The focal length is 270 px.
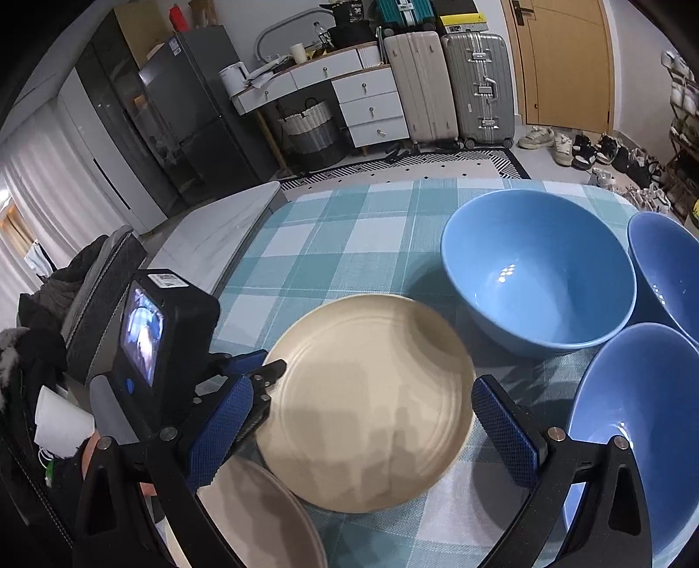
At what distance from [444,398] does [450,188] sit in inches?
12.36

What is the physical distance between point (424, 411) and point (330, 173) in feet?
5.301

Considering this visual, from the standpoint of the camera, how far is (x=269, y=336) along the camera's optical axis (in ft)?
0.994

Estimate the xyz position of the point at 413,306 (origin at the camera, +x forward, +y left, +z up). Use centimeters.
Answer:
(24.3, -4.7, -0.3)

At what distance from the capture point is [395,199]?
0.393m

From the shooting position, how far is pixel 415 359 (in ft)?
0.750

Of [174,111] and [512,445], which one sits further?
[174,111]

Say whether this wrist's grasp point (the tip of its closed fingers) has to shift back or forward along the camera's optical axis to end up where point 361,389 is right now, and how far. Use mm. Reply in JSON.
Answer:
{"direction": "forward", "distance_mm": 99}

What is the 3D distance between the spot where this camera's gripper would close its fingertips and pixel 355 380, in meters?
0.110

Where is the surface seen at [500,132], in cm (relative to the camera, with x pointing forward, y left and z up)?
(115.3, -78.7, 97.0)

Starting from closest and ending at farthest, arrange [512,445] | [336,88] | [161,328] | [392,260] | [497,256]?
[512,445]
[161,328]
[497,256]
[392,260]
[336,88]

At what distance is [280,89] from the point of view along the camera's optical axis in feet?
3.740

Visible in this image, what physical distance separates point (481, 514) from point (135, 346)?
0.259 meters

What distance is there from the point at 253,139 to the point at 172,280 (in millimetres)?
1907

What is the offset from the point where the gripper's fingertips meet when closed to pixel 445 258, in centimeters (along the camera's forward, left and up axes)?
(5.3, -5.8, 6.8)

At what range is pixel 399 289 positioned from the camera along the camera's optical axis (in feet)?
0.952

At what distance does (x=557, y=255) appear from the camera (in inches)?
8.36

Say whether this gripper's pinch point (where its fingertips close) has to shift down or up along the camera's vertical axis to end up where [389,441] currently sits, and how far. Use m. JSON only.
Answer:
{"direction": "down", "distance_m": 0.075}

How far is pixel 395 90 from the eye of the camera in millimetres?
1111

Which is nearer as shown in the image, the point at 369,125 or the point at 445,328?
the point at 445,328

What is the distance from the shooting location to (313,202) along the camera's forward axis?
1.507ft

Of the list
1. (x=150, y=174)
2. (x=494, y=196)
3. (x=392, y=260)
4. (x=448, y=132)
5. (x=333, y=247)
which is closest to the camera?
(x=494, y=196)

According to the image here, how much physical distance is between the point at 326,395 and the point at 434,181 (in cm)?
36.1

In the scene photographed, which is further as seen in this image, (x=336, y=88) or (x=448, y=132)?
(x=448, y=132)

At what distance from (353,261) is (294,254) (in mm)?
100

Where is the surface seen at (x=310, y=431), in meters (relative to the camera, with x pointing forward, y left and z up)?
(0.215, 0.045, -0.113)

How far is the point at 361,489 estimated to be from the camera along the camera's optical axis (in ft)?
0.561
